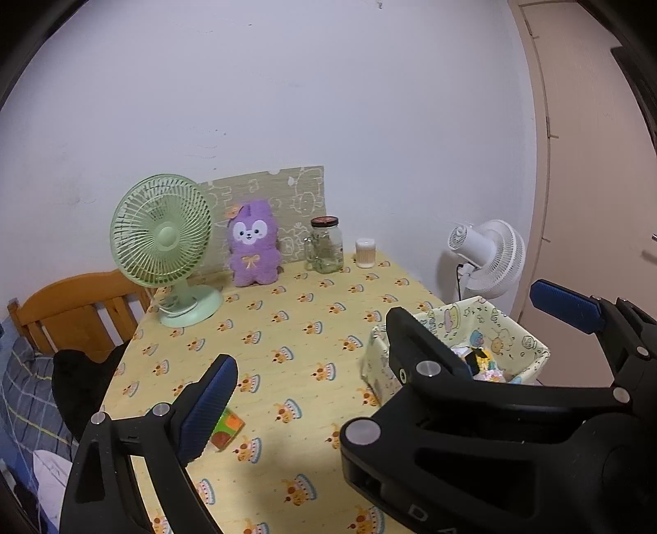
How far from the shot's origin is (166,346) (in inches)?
16.75

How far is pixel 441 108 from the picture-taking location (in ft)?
2.12

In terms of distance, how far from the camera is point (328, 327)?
468 millimetres

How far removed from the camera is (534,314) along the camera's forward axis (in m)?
1.02

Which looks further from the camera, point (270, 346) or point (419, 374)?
point (270, 346)

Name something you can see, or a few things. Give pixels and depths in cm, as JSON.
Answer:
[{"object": "plush", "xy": [253, 249], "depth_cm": 60.4}]

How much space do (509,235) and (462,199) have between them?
0.789 feet

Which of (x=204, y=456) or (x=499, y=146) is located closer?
(x=204, y=456)

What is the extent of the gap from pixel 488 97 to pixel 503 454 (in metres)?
1.17

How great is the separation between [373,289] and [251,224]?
34.4 centimetres

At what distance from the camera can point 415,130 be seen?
66.8 centimetres

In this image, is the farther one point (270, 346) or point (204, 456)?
point (270, 346)

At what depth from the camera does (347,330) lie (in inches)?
18.08

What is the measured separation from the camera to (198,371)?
0.37 metres

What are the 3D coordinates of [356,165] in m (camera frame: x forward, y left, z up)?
(0.682, -0.073, 0.360)

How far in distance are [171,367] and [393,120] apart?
2.818 feet

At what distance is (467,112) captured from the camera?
0.67m

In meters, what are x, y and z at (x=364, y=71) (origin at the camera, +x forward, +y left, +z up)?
(0.544, -0.097, 0.644)
